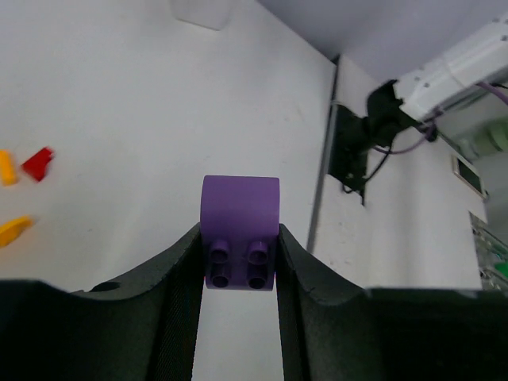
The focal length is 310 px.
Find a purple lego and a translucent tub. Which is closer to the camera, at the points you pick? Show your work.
Purple lego: pixel (241, 214), depth: about 12.1 cm
Translucent tub: pixel (202, 11), depth: about 51.4 cm
Comparison: 12.1 < 51.4
Closer to the camera: purple lego
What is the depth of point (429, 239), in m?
0.681
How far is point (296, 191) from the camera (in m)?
0.515
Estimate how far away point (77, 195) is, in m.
0.334
